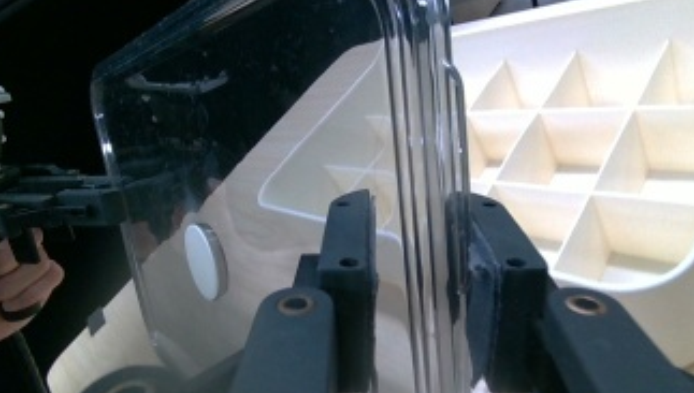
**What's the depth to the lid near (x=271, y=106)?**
The camera is 184 millimeters from the lid near (x=271, y=106).

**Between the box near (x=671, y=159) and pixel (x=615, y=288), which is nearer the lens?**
Pixel (x=615, y=288).

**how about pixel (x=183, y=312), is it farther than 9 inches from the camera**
Yes

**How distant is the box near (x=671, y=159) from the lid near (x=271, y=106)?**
About 225 millimeters.

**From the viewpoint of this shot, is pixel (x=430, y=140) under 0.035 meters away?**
No

